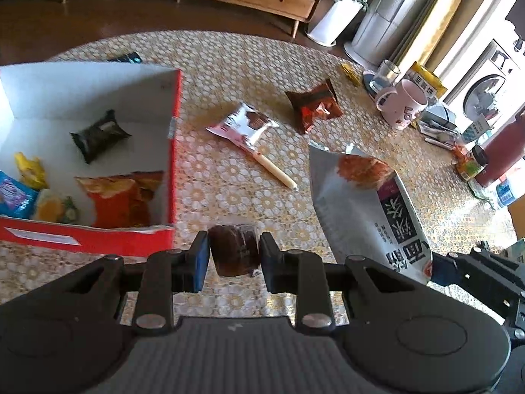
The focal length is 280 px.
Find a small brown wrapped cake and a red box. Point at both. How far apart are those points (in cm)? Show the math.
Small brown wrapped cake: pixel (234, 249), depth ≈ 13.4 cm
Red box: pixel (86, 240), depth ≈ 23.8 cm
Offset across the image ≈ 14.3 cm
Depth offset = 23.8 − 13.4 = 10.4 cm
Straight-line distance = √(offset across the image² + depth offset²) = √(14.3² + 10.4²) = 17.7 cm
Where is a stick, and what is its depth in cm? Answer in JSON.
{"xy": [275, 170], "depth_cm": 41.1}
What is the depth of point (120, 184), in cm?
27.8
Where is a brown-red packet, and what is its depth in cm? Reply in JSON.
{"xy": [315, 104], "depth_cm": 45.8}
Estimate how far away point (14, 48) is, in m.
1.115
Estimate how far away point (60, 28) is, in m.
1.262
